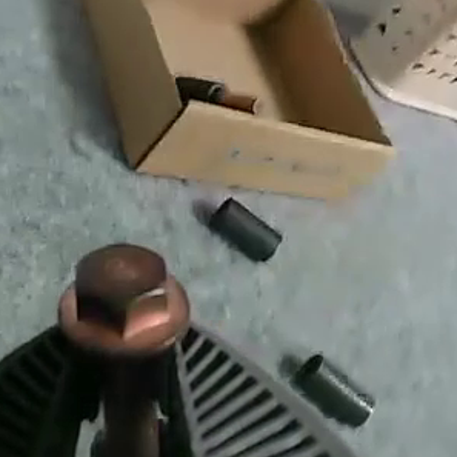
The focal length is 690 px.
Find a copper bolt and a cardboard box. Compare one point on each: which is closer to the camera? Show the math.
Copper bolt: pixel (125, 310), depth ≈ 11.5 cm
Cardboard box: pixel (179, 5), depth ≈ 53.4 cm
Depths: 11.5 < 53.4
Closer to the camera: copper bolt
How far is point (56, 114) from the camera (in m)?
0.386
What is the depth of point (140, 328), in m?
0.117
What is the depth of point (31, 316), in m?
0.302
